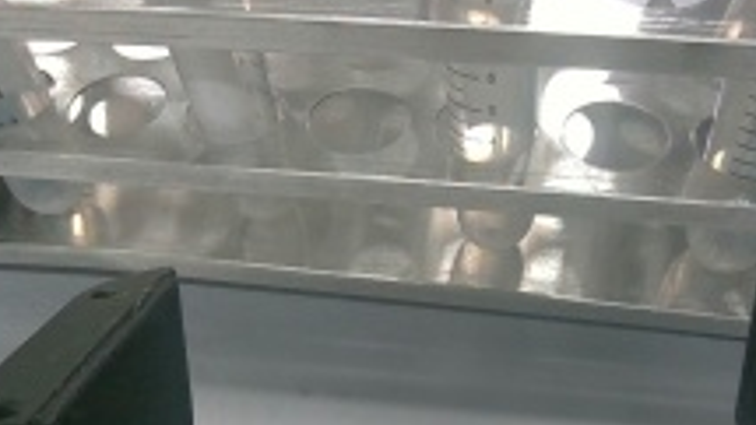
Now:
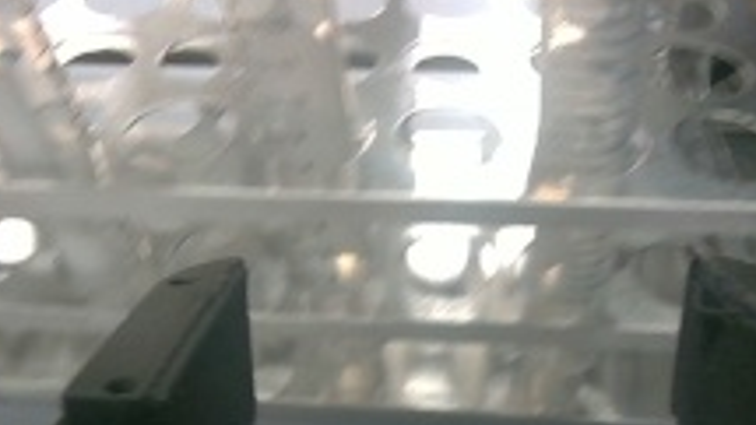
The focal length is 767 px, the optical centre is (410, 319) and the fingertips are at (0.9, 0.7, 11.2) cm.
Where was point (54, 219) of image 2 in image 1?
[187, 55]
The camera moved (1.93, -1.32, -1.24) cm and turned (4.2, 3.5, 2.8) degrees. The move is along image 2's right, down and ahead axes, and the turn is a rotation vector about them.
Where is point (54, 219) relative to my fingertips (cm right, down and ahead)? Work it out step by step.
Same point in image 1: (187, 55)
Lens distortion: small
With the camera's turn undone = (187, 55) rotated by (-4.2, -3.5, -2.8) degrees = (129, 124)
Parallax in y = 124 - 219 = -95 px
Pixels from centre = 124 - 319 = -195 px
Depth = (focal length * move down - pixels from centre * move ahead) / parallax = (767 * (-1.32) - (-195) * (-1.24)) / (-95) = (-1012.44 - 241.8) / (-95) = -1254.24 / (-95) = 13.2 cm
Right of the camera = (x - centre x) * depth / focal length = (54 - 410) * 13.2 / 767 = -6.1 cm
Down from the camera = (y - centre y) * depth / focal length = (219 - 319) * 13.2 / 767 = -1.7 cm
Offset = (right, down, depth) - fingertips = (-6.1, -1.7, 13.2) - (0.9, 0.7, 11.2) = (-7.0, -2.4, 2.0) cm
Would the fingertips close on that exact spot? no
